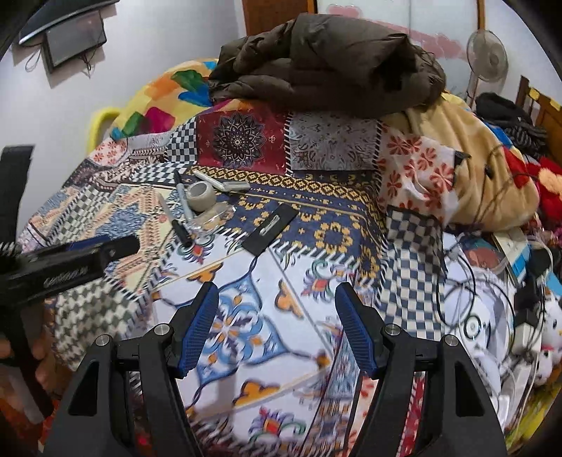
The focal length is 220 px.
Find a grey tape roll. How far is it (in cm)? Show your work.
Position in the image: (201, 196)
Endpoints: (186, 201), (215, 191)
Apparent span = sqrt((215 - 186)^2 + (201 - 191)^2) = 31 px
Real span: about 3.9 cm
Depth = focal length * real span / apparent span = 220 * 3.9 / 31 = 27.7 cm
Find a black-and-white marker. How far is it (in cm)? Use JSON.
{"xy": [182, 199], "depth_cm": 28.0}
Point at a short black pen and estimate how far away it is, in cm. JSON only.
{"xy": [181, 230], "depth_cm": 25.4}
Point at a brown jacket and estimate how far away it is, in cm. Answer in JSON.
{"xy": [327, 63], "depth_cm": 22.0}
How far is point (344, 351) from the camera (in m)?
0.167
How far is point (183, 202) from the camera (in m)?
0.275
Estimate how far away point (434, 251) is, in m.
0.254
